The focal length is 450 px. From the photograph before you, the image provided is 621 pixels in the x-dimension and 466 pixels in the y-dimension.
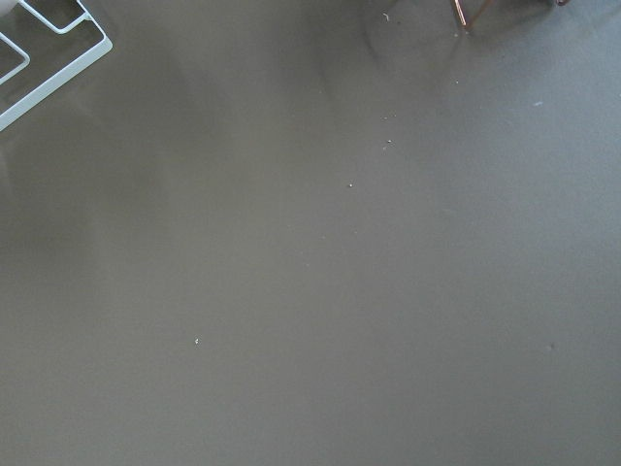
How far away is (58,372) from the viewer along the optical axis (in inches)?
13.29

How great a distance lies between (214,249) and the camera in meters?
0.35

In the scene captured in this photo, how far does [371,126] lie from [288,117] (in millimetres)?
68

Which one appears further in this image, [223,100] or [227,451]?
[223,100]

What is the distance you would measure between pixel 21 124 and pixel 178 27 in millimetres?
145

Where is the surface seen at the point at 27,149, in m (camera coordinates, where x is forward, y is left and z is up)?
(0.350, 0.220, 0.067)

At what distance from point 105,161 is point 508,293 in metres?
0.34

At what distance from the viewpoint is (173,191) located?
35.5 cm

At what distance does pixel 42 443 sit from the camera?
0.33m

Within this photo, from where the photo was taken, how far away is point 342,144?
0.37 meters

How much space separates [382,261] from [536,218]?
0.438 feet

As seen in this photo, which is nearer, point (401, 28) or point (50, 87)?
point (50, 87)

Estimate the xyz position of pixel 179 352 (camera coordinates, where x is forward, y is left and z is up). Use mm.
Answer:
(344, 100, -89)

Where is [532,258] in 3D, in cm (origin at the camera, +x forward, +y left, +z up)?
(36.9, -18.1, -1.9)

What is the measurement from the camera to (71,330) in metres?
0.34

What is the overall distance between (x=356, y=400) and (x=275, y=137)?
8.54 inches

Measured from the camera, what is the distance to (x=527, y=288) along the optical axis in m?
0.37

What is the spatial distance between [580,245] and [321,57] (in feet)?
0.87

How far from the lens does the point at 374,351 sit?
35.4cm

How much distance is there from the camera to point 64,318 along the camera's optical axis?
0.34 m
